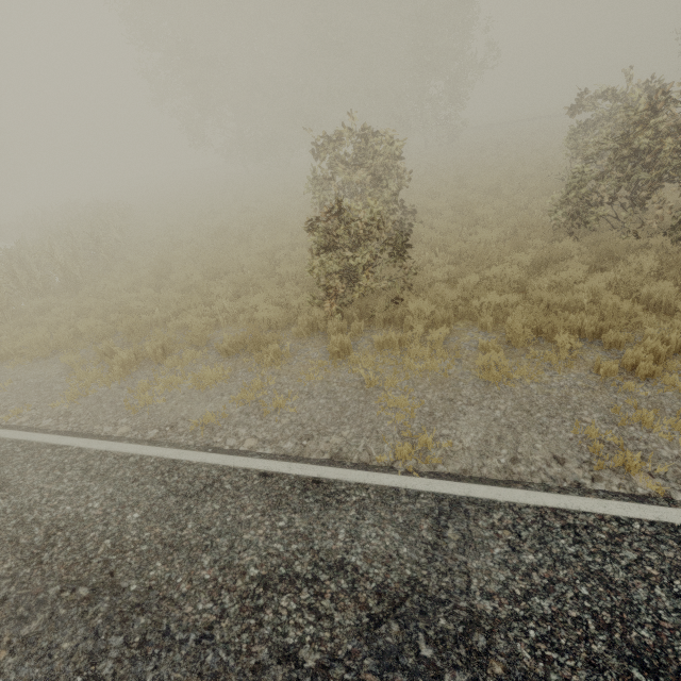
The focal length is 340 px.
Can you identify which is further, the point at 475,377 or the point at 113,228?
the point at 113,228

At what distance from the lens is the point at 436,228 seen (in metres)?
11.0

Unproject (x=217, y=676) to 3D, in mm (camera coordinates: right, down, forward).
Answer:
(-950, 2596, 2633)

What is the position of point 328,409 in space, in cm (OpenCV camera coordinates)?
(-19, 106, 527)

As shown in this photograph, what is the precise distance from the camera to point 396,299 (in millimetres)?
7047

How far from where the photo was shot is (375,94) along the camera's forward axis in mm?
26656

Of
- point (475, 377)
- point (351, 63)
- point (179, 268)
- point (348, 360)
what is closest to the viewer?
point (475, 377)

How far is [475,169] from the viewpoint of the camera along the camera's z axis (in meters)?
18.3

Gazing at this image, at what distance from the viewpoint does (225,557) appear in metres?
3.41

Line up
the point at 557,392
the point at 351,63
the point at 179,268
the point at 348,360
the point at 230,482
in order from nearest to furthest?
the point at 230,482
the point at 557,392
the point at 348,360
the point at 179,268
the point at 351,63

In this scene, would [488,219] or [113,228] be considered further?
[113,228]

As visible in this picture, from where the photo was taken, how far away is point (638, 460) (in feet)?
11.7

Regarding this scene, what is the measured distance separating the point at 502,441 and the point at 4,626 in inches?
215

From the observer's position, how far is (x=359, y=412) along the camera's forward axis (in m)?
5.11

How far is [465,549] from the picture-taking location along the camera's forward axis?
10.4 feet

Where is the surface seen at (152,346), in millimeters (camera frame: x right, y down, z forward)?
(-3919, 122, 7105)

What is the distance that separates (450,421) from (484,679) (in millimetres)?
2664

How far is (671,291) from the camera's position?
6098 millimetres

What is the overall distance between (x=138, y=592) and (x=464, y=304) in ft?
22.4

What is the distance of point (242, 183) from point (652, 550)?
34352 mm

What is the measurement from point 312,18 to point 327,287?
2776cm

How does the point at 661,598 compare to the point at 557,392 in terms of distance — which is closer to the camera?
the point at 661,598

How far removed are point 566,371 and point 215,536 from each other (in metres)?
5.25
